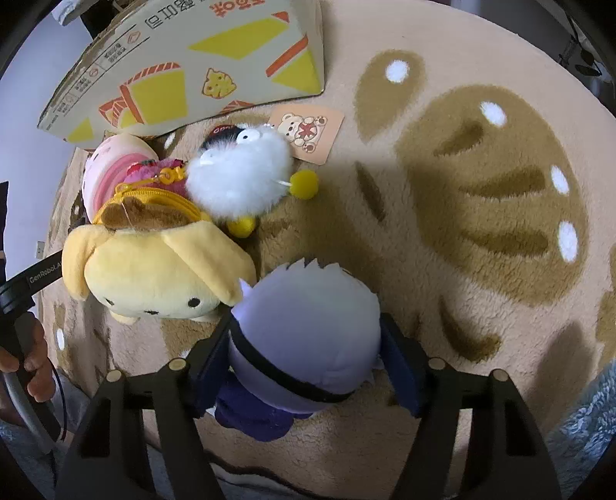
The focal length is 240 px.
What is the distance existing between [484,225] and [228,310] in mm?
141

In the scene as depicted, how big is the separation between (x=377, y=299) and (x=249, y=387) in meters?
0.070

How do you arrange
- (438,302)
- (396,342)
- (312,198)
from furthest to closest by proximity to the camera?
1. (312,198)
2. (438,302)
3. (396,342)

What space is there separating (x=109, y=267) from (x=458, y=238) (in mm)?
172

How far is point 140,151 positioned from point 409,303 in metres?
0.206

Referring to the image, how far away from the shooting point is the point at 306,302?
8.9 centimetres

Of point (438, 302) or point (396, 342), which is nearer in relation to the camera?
point (396, 342)

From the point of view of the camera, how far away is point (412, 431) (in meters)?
0.102

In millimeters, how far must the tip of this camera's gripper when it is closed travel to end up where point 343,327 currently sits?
46

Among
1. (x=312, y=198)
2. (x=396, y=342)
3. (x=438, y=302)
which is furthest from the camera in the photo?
(x=312, y=198)

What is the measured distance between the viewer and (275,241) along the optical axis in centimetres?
13.1

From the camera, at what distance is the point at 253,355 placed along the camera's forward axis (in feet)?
0.269

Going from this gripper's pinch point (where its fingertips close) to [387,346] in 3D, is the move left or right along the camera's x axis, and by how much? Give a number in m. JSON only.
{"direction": "right", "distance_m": 0.033}

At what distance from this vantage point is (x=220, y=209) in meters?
0.108

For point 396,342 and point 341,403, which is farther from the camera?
point 341,403

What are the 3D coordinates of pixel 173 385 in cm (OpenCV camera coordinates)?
(-4.3, 4.2, 6.0)

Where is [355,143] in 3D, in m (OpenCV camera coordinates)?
(0.029, -0.065, 0.125)

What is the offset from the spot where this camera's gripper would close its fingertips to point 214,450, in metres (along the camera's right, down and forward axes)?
(-0.075, 0.119, 0.001)

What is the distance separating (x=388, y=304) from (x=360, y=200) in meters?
0.056

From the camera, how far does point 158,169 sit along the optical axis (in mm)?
107

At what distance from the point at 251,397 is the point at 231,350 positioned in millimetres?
25

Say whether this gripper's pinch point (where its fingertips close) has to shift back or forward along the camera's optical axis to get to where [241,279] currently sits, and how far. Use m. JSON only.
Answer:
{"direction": "back", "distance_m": 0.018}

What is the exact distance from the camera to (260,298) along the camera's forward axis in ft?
0.302

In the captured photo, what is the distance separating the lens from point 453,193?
11.0cm

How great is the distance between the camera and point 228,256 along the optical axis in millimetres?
106

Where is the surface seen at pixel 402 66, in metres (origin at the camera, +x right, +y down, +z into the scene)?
(0.070, -0.139, 0.122)
